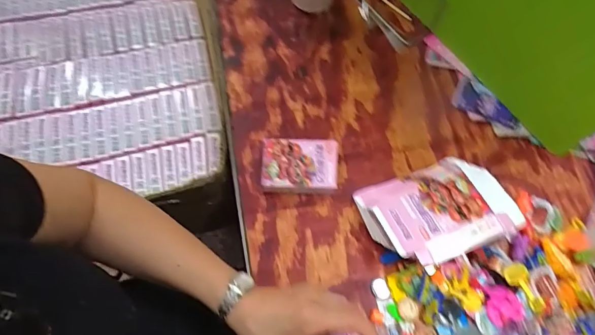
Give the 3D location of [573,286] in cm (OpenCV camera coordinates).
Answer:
(32.2, 13.8, 47.1)

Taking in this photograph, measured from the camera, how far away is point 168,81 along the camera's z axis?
0.654m

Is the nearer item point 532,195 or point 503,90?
point 532,195

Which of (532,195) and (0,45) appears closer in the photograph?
(532,195)

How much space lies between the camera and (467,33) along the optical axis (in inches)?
22.36

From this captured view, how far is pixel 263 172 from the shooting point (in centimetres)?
51.0

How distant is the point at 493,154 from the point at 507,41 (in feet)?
0.576

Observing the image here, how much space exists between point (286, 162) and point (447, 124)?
231mm

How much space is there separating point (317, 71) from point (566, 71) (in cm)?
39.3

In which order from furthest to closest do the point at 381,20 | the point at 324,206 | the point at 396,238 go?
1. the point at 381,20
2. the point at 324,206
3. the point at 396,238

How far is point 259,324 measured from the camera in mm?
365

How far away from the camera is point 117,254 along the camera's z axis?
40.4cm

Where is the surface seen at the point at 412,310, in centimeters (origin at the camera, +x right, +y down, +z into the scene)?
(13.1, 16.3, 46.0)

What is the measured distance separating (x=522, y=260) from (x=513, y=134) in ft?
0.567

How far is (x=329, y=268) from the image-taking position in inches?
19.13

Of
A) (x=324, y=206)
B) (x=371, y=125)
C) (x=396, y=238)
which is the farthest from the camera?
(x=371, y=125)

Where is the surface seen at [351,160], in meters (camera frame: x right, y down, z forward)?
(0.072, -0.009, 0.546)

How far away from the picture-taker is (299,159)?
512 millimetres

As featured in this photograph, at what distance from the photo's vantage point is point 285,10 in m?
0.627

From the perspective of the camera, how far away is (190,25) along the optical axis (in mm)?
707

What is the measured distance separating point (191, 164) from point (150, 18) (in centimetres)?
31.1

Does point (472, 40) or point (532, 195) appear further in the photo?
point (472, 40)

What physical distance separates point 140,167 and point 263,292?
12.09 inches
